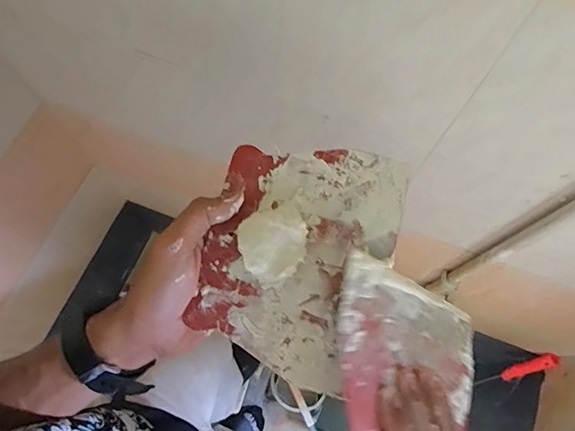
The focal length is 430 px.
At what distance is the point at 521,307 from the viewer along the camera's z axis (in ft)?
3.005

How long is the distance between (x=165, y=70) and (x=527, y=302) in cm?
84.1

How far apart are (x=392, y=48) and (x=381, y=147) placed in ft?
0.531

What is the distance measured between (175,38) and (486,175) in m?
0.546

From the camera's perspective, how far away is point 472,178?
1.757ft

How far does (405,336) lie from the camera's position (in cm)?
30.6

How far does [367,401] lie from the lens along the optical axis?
265mm

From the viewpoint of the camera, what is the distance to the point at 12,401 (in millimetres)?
317

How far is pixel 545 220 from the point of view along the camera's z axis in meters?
0.540

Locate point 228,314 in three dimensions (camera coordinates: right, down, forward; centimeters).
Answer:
(-4.0, 6.6, 28.7)

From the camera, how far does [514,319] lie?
1.006 metres

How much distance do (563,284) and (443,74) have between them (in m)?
0.534

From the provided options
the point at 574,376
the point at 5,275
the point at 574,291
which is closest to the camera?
the point at 574,291

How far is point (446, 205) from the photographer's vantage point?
617 millimetres

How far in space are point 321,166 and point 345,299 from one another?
10.4 cm

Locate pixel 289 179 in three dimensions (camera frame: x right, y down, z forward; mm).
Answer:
(1, -27, 318)

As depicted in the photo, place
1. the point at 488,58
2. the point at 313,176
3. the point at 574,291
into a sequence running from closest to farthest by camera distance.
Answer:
the point at 313,176 < the point at 488,58 < the point at 574,291

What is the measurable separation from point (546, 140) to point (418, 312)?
246mm

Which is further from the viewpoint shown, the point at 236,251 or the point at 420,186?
the point at 420,186

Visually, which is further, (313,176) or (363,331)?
(313,176)

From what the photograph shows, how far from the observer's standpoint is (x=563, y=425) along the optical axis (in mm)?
1017

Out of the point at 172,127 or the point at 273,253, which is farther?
the point at 172,127

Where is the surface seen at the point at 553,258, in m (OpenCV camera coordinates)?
(0.396, 0.064, 0.633)
